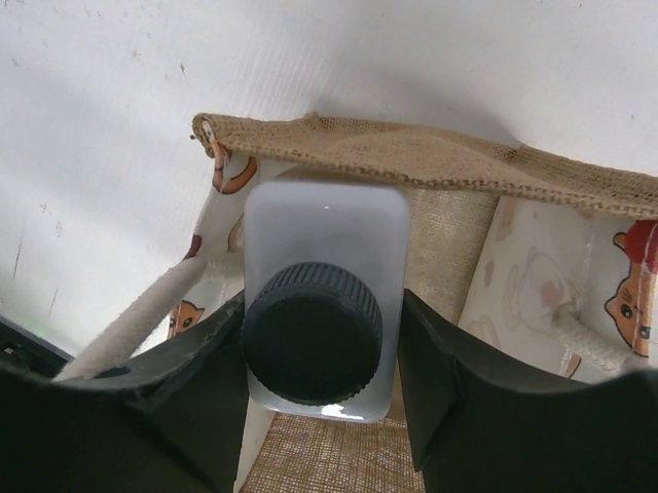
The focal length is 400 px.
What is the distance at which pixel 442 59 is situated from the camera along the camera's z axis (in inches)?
9.02

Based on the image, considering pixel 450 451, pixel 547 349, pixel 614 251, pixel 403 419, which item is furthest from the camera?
pixel 403 419

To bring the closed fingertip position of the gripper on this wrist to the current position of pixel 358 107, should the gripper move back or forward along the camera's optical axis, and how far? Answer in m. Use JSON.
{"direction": "forward", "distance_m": 0.096}

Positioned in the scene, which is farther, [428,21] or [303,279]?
[428,21]

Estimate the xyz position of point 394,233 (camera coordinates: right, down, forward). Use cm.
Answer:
(1.7, -0.4, 10.4)

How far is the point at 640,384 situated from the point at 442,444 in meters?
0.060

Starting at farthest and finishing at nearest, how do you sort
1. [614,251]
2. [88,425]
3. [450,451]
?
[614,251]
[450,451]
[88,425]

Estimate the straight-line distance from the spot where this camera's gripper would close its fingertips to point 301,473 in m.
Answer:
0.145

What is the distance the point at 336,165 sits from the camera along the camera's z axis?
0.355 ft

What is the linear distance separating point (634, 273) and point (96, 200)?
329 mm

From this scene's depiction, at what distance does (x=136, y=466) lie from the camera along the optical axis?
0.061 meters

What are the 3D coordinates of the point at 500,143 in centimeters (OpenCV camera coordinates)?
(10.1, -6.3, 23.6)

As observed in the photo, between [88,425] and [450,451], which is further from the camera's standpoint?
[450,451]

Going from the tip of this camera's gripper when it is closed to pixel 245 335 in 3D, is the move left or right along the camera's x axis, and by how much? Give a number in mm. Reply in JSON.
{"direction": "left", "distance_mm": 20}

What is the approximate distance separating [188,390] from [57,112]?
300 millimetres

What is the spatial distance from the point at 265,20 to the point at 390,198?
0.636 ft

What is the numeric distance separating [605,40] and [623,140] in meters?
0.055

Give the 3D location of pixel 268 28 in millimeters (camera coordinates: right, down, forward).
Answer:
(-38, -135, 242)

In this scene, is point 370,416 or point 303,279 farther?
point 370,416

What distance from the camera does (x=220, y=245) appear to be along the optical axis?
0.131 m

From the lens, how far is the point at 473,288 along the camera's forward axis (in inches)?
9.81

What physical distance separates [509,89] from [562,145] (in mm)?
45

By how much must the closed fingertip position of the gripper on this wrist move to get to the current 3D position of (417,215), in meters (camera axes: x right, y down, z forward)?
(0.057, -0.040, 0.108)

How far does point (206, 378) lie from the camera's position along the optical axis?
0.280 ft

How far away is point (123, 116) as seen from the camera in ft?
0.910

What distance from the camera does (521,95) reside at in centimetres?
22.7

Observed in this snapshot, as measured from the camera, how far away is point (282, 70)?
248mm
